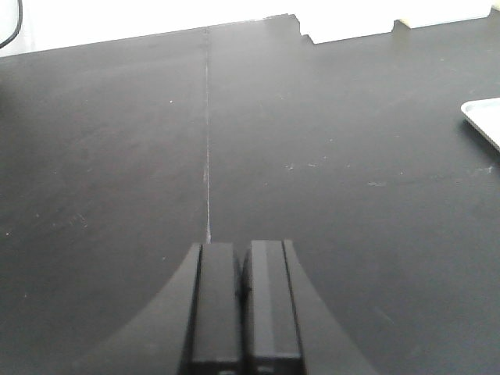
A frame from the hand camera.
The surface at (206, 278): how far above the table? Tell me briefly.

It's 14.3 centimetres up.

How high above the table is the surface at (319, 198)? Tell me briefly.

It's 0.0 centimetres up.

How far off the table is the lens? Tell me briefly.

It's 22.0 centimetres up.

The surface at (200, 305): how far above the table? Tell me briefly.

It's 14.6 centimetres up.

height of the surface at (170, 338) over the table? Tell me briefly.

It's 15.5 centimetres up.

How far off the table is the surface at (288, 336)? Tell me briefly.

It's 14.7 centimetres up.

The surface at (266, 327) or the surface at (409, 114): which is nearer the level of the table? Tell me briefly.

It's the surface at (409, 114).

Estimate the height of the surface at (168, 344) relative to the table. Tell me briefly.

It's 15.5 centimetres up.

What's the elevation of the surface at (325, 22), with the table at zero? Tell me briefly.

Its height is 3.4 centimetres.

